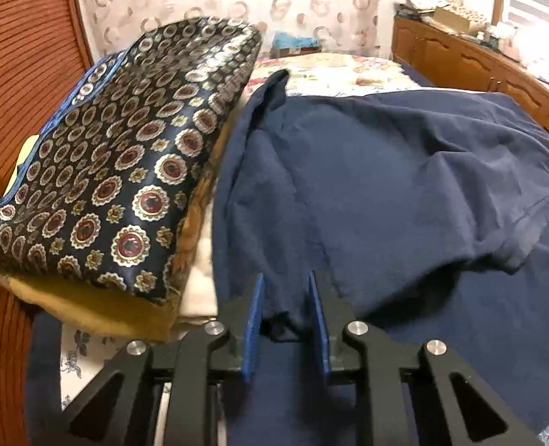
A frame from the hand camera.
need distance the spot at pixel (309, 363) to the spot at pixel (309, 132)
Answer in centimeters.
17.2 cm
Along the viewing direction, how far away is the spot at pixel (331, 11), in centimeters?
141.0 cm
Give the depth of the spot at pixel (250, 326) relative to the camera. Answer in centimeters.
8.3 cm
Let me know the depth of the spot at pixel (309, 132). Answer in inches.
8.1 in
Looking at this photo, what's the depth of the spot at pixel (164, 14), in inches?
48.8 in
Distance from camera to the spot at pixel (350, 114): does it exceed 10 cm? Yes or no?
yes
